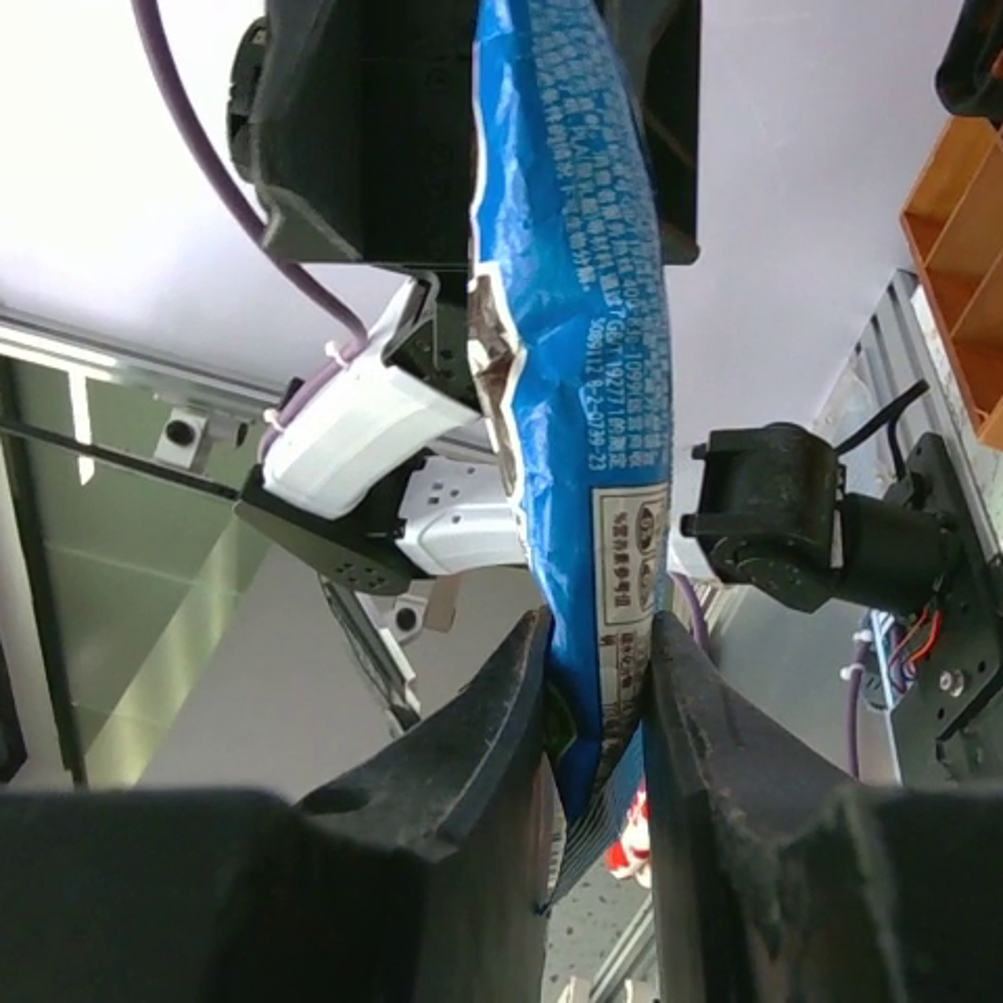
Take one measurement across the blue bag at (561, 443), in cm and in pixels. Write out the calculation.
Actual size ≈ 2.2 cm
Endpoints: (499, 446), (672, 440)
Apparent size = sqrt((672 - 499)^2 + (446 - 440)^2) = 173 px
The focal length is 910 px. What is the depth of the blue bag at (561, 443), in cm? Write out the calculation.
Distance from the camera = focal length * actual size / apparent size = 910 * 2.2 / 173 = 11.6 cm
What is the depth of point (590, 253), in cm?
10.9
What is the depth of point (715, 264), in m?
0.754
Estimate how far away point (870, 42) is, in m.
0.630
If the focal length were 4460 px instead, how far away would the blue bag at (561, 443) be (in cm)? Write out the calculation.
Distance from the camera = focal length * actual size / apparent size = 4460 * 2.2 / 173 = 56.7 cm
